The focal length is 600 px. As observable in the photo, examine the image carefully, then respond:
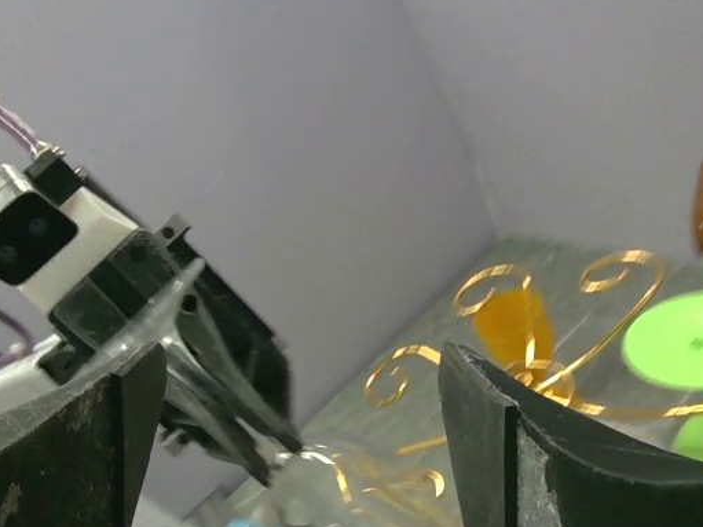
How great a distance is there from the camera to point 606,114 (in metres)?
0.831

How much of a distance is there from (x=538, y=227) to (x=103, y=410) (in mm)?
1069

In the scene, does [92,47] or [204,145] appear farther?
[204,145]

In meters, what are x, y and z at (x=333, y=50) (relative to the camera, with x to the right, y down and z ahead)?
(-0.029, -0.333, 0.938)

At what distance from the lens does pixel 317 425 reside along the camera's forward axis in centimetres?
96.6

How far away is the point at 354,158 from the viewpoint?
38.93 inches

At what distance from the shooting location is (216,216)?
879mm

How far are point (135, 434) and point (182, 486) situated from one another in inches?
35.14

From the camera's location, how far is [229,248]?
89.6cm

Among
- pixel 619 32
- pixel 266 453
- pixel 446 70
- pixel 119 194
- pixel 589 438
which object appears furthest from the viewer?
pixel 446 70

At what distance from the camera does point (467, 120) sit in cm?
106.2

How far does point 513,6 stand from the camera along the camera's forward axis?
32.71 inches

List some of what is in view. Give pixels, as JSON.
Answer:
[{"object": "gold wire wine glass rack", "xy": [593, 352]}]

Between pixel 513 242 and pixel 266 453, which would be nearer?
pixel 266 453

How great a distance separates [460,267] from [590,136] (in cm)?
35.8

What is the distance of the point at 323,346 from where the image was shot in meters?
1.012

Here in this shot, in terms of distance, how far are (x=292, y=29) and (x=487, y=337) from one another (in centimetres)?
53.8

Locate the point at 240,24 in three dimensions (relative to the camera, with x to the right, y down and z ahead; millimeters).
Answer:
(-160, -342, 854)
